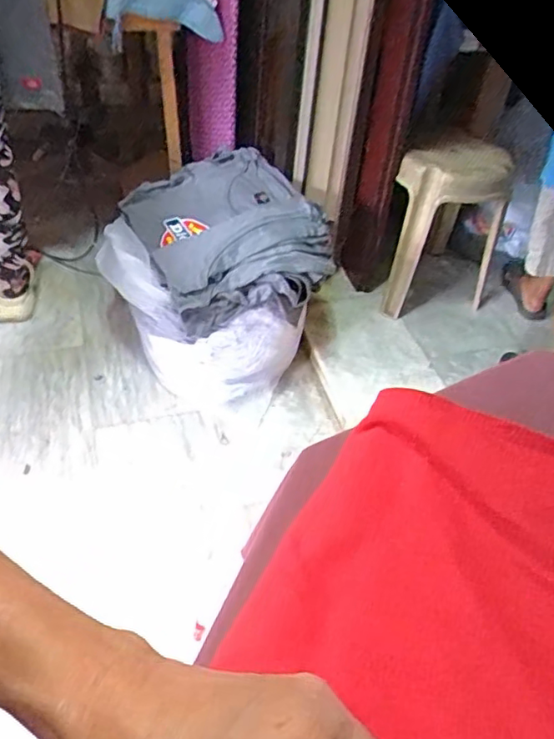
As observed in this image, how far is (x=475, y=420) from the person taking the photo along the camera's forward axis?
358 millimetres

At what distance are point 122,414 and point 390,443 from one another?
1.210 meters

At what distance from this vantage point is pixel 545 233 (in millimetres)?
1405

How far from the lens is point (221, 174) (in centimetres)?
165.5

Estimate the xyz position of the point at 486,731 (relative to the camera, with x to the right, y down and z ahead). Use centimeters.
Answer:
(9.3, 16.0, 26.5)

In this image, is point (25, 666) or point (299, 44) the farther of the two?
point (299, 44)

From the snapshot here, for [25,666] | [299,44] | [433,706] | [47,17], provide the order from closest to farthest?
[25,666] → [433,706] → [299,44] → [47,17]

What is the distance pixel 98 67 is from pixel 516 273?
5.746ft

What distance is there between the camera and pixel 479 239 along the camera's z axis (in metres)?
2.089

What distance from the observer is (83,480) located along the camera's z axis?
1404 millimetres

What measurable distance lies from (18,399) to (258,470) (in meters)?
0.619

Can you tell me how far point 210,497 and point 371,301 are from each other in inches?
31.44

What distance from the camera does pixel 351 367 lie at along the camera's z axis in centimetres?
158.1

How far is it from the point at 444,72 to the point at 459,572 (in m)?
2.004

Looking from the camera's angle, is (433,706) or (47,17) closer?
(433,706)

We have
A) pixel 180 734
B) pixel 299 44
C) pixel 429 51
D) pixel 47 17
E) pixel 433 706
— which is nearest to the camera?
pixel 180 734

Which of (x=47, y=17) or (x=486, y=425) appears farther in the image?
(x=47, y=17)

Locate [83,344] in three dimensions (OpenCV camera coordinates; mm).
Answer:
(-528, -67, 1636)

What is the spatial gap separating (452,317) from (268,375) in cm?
62.4

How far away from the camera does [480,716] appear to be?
26.9 centimetres

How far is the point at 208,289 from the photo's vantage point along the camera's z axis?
1325 millimetres

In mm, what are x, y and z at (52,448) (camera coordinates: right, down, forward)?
(-540, 189, 1437)

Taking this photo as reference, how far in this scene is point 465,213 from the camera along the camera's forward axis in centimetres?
201.3
